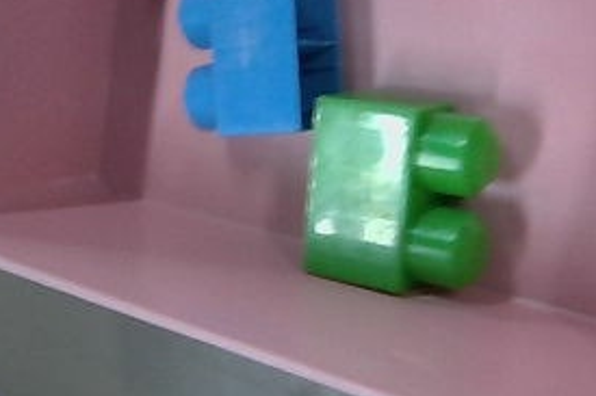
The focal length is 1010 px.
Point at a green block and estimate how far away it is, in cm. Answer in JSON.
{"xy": [395, 163], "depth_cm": 33.1}
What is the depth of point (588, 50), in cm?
32.3
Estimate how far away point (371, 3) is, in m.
0.36
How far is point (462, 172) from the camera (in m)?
0.32
